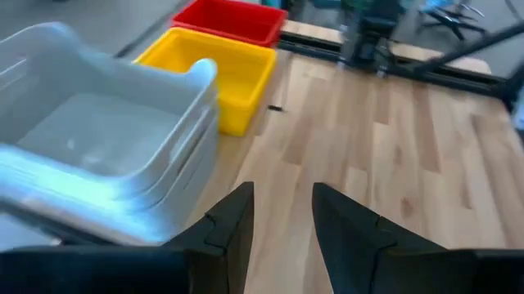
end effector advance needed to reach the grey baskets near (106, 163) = 18cm
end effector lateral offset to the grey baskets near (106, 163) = Left 19cm
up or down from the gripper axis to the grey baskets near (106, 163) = Down
